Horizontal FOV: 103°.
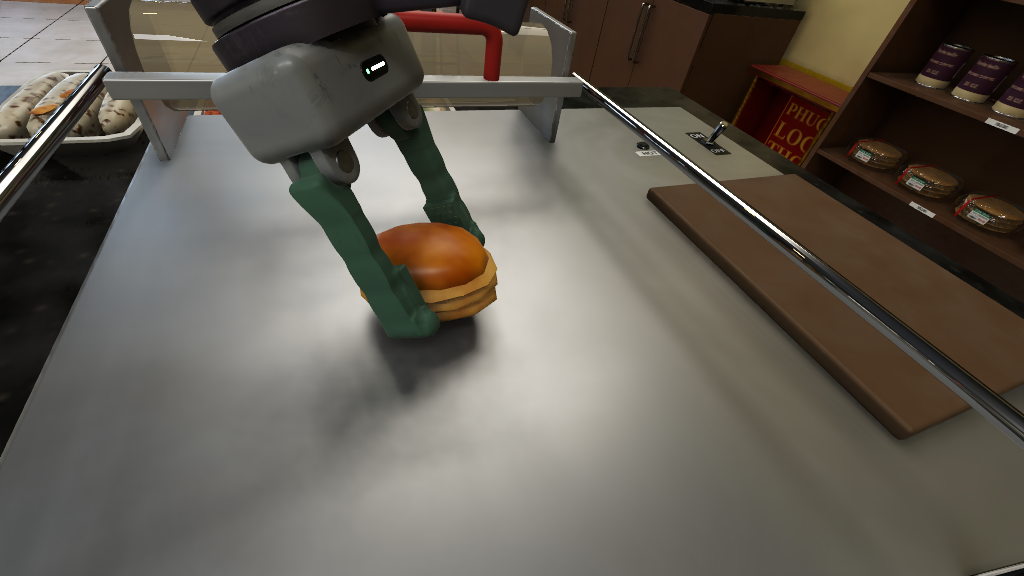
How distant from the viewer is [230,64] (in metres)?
0.156

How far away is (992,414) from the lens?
0.168m

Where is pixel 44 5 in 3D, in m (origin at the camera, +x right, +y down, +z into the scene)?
(-3.858, -2.331, 3.413)

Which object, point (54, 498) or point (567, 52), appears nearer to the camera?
point (54, 498)

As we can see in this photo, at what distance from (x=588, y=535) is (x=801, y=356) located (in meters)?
0.195

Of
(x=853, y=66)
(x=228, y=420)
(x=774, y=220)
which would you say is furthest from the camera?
(x=853, y=66)

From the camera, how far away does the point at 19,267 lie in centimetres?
32.3

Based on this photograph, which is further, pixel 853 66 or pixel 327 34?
pixel 853 66

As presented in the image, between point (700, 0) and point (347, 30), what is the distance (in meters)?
2.438

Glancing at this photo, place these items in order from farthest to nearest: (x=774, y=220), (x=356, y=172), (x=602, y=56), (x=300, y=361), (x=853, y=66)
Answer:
(x=602, y=56) > (x=853, y=66) > (x=774, y=220) > (x=300, y=361) > (x=356, y=172)

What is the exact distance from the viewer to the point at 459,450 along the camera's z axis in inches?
7.92

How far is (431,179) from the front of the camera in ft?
0.809

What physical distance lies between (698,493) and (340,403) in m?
0.183

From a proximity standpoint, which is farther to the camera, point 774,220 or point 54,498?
point 774,220

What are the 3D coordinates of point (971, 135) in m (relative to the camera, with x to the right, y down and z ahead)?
(1.817, -0.603, 1.635)

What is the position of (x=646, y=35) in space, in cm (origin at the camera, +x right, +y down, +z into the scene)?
(76.8, -144.1, 236.1)

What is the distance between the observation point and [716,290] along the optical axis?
31.4 cm

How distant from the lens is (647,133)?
0.329 metres

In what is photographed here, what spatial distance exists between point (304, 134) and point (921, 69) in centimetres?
254.6

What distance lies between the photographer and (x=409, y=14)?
305 mm

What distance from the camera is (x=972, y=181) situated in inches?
65.09

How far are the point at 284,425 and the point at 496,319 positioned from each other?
0.420 ft

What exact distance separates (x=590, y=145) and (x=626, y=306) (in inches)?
10.09
